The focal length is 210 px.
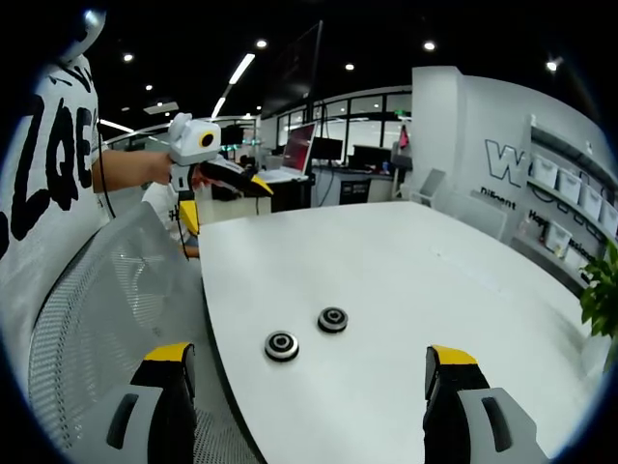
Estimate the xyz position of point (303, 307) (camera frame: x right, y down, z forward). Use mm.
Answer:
(-12, 98, 319)

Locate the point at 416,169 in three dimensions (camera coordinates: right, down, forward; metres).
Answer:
(1.281, -0.939, 2.122)

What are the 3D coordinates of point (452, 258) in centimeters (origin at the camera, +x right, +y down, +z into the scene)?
(42.4, 3.4, 50.9)

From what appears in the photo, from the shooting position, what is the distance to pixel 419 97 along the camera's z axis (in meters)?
1.844

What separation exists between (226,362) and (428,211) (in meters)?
1.139

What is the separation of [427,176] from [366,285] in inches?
88.07

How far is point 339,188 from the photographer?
6.753 feet

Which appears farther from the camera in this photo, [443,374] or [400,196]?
[400,196]

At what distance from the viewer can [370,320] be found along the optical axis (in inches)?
11.83

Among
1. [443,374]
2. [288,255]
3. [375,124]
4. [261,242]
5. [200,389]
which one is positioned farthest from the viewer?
[375,124]

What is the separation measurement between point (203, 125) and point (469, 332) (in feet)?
1.814

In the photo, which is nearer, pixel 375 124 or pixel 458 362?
pixel 458 362

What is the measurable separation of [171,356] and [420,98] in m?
3.038

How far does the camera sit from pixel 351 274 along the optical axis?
0.413m

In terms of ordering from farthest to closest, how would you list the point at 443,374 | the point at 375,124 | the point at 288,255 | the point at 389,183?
the point at 375,124, the point at 389,183, the point at 288,255, the point at 443,374

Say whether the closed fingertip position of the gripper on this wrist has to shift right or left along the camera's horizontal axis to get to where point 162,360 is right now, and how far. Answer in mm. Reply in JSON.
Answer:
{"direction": "left", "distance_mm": 81}

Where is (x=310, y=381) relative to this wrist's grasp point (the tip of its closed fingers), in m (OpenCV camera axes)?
(-0.005, 0.097, 0.080)

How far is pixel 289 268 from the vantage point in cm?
41.7

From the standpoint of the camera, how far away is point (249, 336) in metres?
0.257

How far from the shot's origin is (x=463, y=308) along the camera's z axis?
0.318 meters

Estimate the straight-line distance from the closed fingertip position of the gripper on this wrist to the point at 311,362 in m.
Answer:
0.134

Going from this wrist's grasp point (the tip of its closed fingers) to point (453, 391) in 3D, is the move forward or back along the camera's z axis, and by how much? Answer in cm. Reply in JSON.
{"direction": "back", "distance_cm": 7.3}

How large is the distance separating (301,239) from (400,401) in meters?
0.438

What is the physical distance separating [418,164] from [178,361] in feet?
8.682

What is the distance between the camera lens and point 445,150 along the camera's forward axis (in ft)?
5.745

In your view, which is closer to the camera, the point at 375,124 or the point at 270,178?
the point at 270,178

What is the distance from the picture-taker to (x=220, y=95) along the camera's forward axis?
296.2cm
